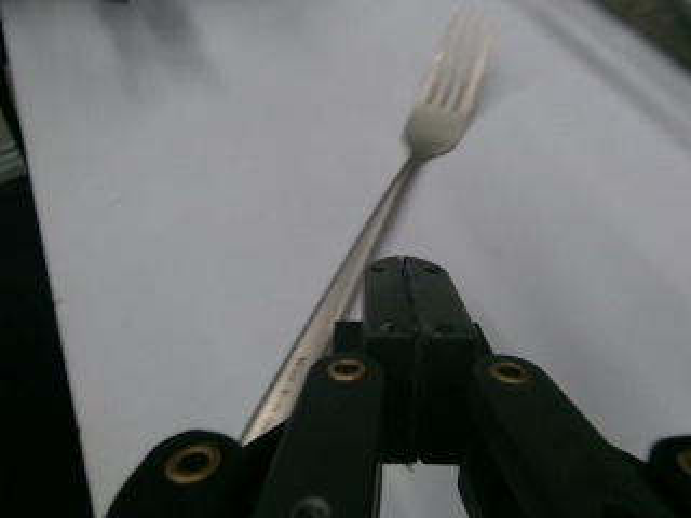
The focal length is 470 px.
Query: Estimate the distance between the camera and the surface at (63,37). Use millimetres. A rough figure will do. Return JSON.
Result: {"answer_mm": 258}
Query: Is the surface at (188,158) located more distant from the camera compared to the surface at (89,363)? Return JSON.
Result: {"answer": true}
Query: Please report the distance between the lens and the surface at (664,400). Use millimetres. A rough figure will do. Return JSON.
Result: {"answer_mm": 133}
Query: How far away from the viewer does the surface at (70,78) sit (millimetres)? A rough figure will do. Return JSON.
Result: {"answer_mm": 240}
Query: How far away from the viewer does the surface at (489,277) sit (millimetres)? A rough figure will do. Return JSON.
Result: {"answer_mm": 158}
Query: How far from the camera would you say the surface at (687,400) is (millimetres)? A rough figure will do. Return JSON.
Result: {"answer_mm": 133}
